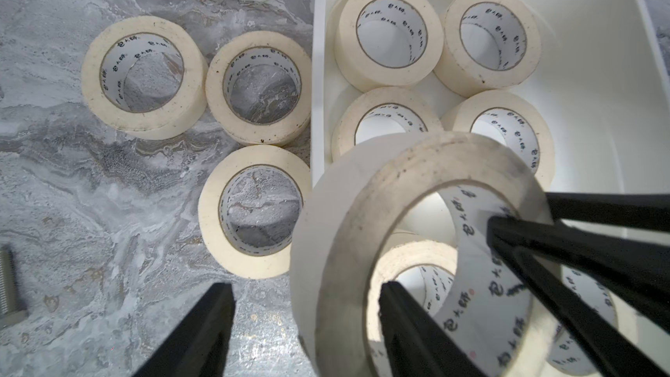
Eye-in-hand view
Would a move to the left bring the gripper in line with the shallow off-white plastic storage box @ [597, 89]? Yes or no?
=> no
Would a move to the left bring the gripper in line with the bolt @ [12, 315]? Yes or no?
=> yes
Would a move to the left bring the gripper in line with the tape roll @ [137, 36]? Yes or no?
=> yes
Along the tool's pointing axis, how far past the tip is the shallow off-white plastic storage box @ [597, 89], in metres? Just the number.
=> 0.222
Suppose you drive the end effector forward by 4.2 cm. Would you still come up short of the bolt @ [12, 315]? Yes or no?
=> yes
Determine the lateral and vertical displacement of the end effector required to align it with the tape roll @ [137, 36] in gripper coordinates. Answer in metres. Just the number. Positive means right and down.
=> -0.174, -0.064
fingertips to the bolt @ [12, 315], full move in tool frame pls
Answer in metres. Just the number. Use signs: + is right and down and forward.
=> -0.263, 0.141, 0.084
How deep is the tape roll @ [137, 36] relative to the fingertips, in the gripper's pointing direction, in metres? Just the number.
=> 0.228
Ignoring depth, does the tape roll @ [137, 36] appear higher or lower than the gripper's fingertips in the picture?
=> higher
